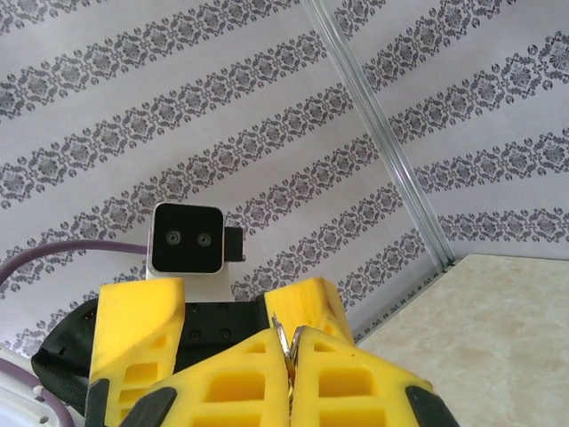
[request] In this picture, how far from the camera is point (86, 161) (mm)? Digits only.
[reply] 653
[request] Can you tell how much farther the camera is from point (84, 49) than from point (184, 325) (mm)? Digits only.
[reply] 475
[request] Who's farther from the camera here, point (316, 262) or point (484, 320)?
[reply] point (316, 262)
